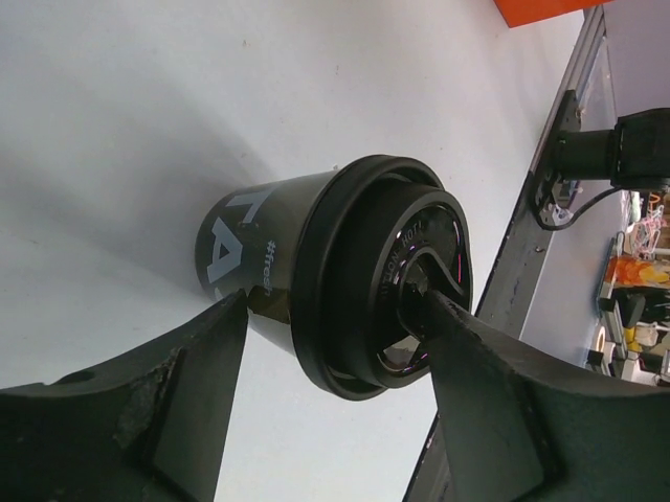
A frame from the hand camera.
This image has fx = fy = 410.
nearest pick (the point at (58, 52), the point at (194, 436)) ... The point at (194, 436)
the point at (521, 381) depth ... 7.2 centimetres
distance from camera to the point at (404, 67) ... 30.3 centimetres
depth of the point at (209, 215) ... 19.7 centimetres
